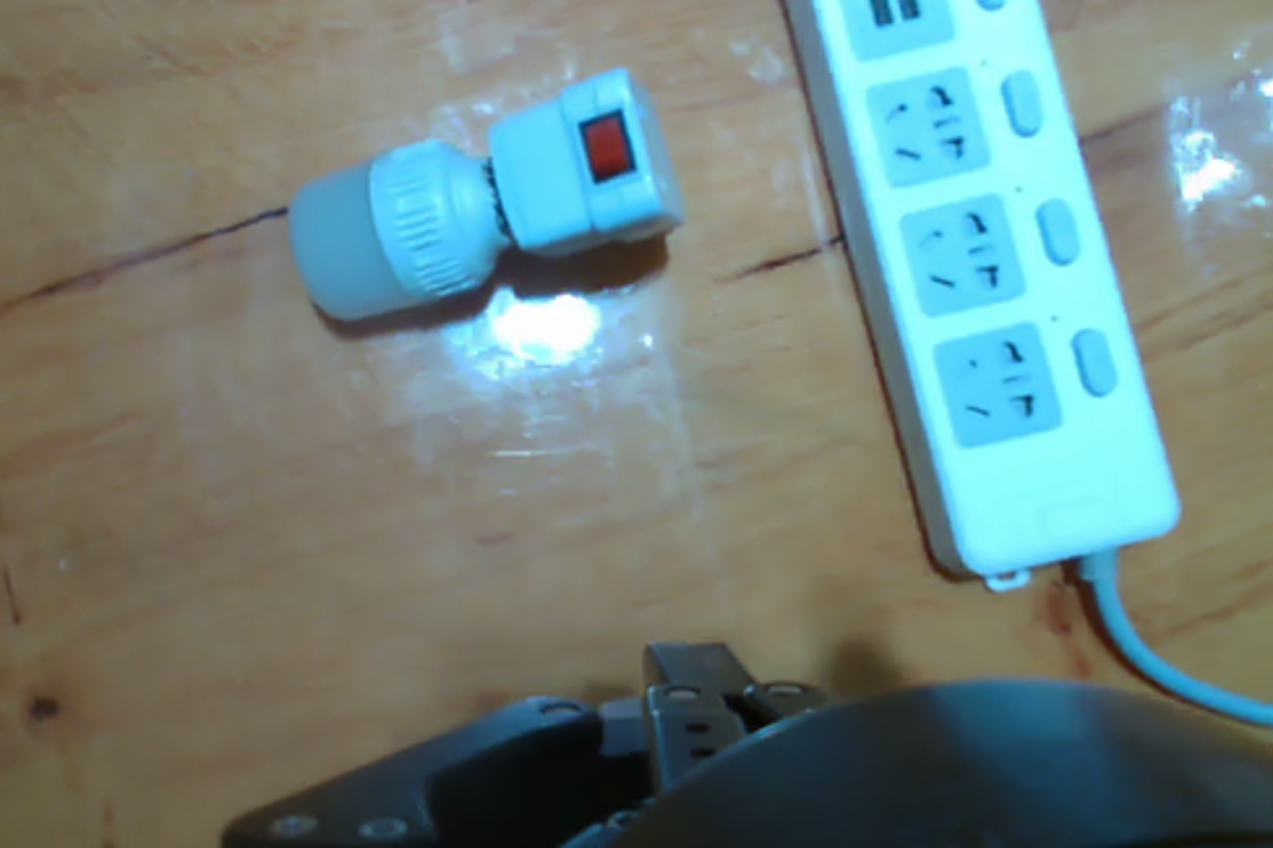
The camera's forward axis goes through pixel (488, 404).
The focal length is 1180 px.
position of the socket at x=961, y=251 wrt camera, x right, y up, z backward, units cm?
(14.9, 4.8, -37.4)
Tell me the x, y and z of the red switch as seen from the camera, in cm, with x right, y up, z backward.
(3.3, 7.8, -33.3)
